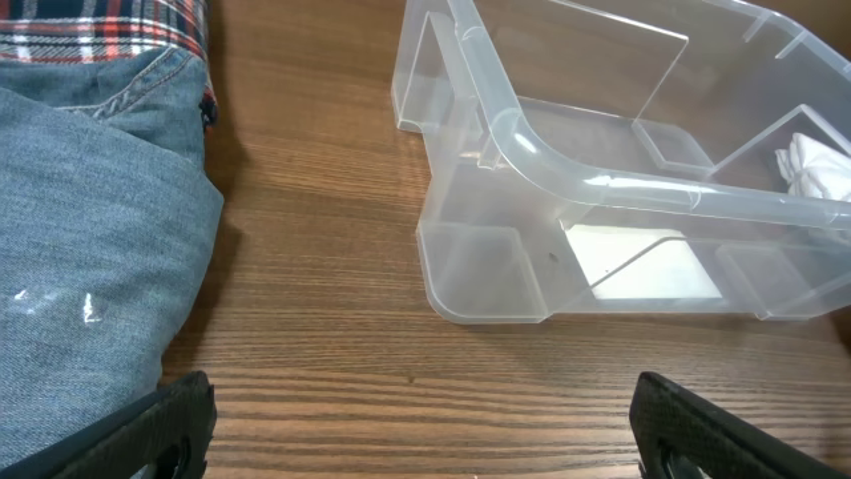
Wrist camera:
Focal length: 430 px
**What's the hand-relative offset to the plaid cloth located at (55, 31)?**
0.198 m to the left, then 0.072 m up, then 0.182 m forward.

